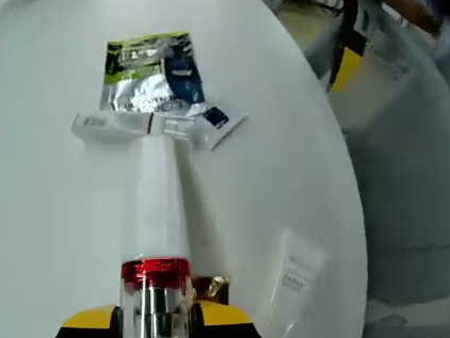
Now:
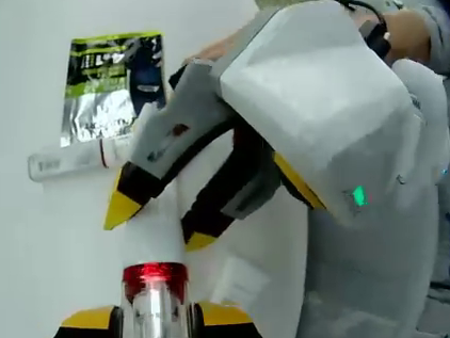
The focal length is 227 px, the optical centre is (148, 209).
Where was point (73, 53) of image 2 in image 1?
[109, 52]
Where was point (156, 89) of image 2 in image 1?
[189, 72]
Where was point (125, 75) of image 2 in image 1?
[159, 63]
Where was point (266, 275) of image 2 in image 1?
[325, 252]
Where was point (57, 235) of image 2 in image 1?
[90, 209]
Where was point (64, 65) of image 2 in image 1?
[102, 61]
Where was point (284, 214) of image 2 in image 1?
[332, 182]
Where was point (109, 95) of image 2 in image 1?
[145, 79]
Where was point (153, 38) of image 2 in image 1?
[182, 36]
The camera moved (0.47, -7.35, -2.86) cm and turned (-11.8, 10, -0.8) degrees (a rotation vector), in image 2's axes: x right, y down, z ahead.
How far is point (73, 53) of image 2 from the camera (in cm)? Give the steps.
Match in image 1: (109, 52)
Lens distortion: too large to triangulate
Depth by eye ≈ 22.4 cm
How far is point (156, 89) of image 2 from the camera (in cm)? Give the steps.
Match in image 1: (189, 72)
Lens distortion: too large to triangulate
Depth by eye ≈ 22.7 cm
